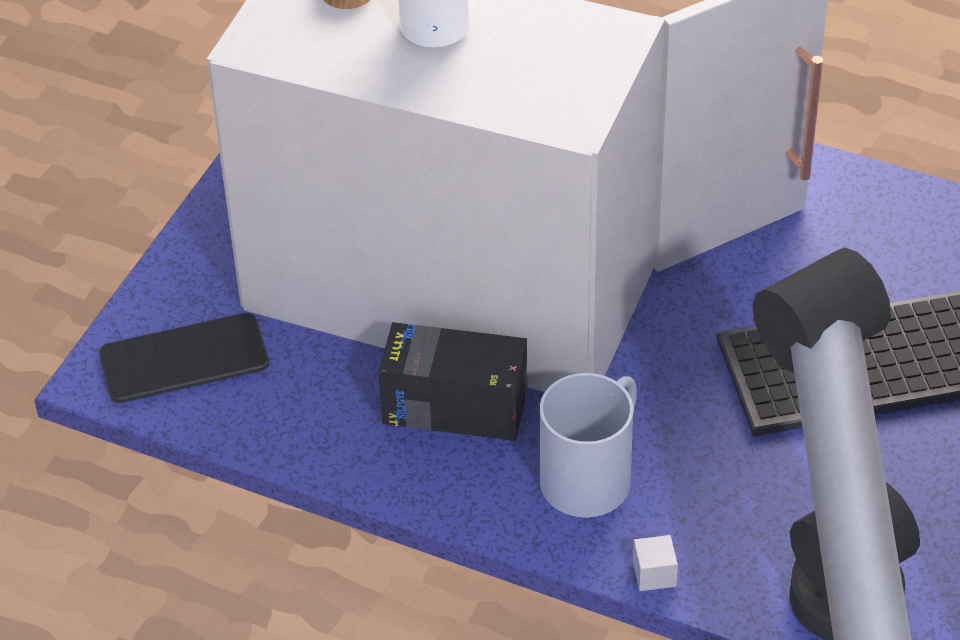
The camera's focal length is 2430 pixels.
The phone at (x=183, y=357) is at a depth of 8 feet.
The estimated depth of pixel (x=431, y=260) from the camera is 8 feet.
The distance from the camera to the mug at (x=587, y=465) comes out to 7 feet.
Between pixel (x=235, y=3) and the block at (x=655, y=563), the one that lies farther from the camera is pixel (x=235, y=3).
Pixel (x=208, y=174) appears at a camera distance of 9 feet.
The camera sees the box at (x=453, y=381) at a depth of 8 feet.
